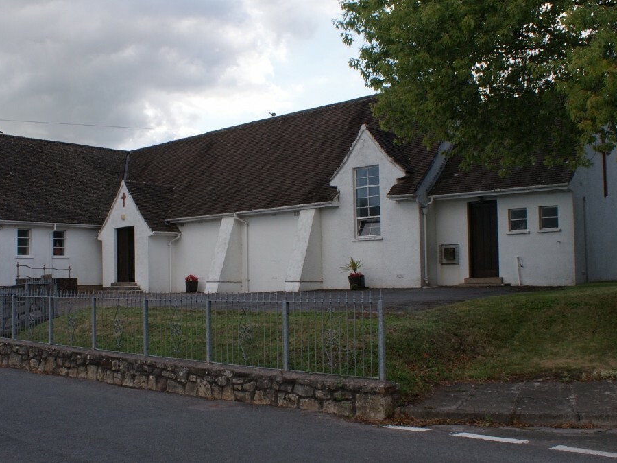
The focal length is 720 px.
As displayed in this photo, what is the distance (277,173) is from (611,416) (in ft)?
66.7

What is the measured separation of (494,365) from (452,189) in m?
12.0

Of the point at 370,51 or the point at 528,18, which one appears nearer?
the point at 528,18

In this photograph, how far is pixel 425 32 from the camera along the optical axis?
13053mm

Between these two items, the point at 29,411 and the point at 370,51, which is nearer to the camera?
the point at 29,411

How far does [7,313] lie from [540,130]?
1225 centimetres

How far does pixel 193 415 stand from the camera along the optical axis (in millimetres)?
9612

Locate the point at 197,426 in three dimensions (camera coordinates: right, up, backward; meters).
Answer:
(-1.38, -2.42, -8.88)

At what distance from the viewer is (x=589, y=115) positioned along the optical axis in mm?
10567

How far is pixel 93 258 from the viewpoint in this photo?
32.8 metres

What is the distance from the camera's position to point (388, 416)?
917 centimetres

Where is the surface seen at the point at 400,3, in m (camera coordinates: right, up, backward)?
(1.70, 4.20, -13.38)

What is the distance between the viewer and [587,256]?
22.5 metres

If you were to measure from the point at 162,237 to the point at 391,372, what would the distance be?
67.5 feet

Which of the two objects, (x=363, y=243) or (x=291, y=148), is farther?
(x=291, y=148)

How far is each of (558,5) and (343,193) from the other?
1332 centimetres

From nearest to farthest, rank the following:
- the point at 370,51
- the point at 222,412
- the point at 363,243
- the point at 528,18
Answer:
the point at 222,412
the point at 528,18
the point at 370,51
the point at 363,243

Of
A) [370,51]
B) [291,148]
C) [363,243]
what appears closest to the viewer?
[370,51]

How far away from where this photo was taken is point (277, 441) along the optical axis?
800 centimetres

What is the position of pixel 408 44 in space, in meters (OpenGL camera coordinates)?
(1.86, 3.46, -13.44)

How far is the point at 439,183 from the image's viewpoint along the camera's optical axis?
23.4 meters

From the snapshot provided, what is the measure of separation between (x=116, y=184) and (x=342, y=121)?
529 inches

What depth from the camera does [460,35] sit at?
41.4 feet
